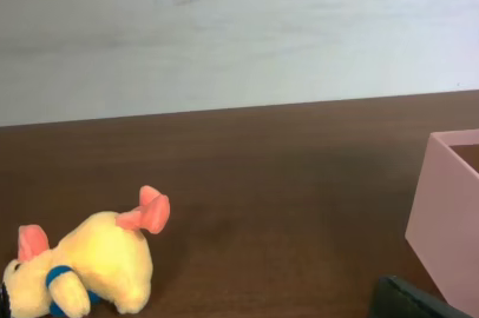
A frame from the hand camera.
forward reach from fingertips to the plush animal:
14.9 centimeters
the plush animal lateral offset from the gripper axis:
Left: 6.9 centimeters
